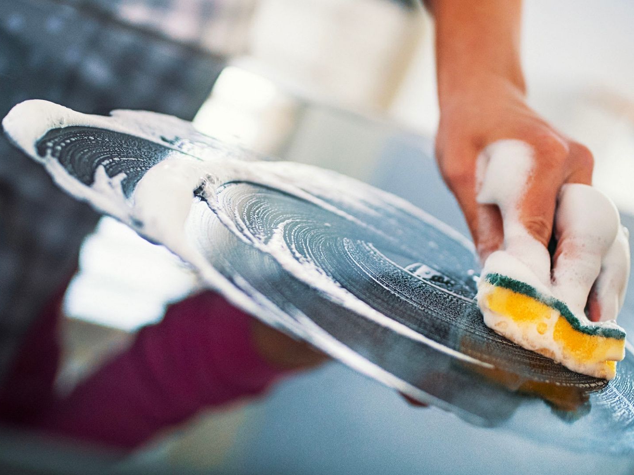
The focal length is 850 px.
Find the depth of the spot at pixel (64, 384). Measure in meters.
0.272 m
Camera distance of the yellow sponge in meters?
0.433 m
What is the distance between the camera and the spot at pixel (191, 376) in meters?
0.303 m
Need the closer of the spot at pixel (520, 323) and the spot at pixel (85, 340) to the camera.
The spot at pixel (85, 340)
